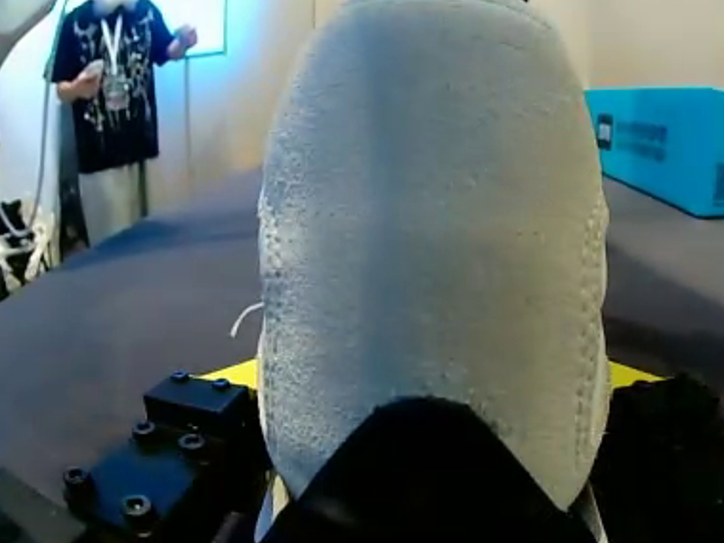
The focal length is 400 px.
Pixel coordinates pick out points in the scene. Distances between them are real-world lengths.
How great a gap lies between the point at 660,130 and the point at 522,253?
47.0 centimetres

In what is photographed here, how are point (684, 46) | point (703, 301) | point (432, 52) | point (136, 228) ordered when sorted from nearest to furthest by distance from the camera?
1. point (432, 52)
2. point (703, 301)
3. point (136, 228)
4. point (684, 46)

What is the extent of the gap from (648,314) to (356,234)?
198mm

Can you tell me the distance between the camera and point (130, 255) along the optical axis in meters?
0.34

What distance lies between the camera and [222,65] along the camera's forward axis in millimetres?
1680

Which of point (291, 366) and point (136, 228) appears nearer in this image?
point (291, 366)

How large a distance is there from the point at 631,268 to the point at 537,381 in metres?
0.23

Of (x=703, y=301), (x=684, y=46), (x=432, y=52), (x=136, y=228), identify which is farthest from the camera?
(x=684, y=46)

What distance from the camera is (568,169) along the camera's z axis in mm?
61

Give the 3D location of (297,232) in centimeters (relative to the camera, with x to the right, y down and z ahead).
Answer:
(-1.2, -0.7, 7.1)

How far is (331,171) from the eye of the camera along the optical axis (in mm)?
67

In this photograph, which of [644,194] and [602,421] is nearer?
[602,421]

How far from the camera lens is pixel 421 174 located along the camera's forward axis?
62 millimetres

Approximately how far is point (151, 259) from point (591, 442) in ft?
1.14

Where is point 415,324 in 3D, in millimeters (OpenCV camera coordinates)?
(8, 8, 63)

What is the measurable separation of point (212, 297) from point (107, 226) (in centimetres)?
129.3

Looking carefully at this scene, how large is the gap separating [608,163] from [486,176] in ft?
1.95

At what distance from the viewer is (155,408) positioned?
0.260 feet

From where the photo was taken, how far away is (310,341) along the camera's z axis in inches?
2.75

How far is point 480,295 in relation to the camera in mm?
61

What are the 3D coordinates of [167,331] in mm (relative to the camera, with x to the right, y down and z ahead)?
(-113, 38, 211)

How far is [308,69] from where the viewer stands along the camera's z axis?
0.07 m

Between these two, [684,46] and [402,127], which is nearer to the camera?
[402,127]
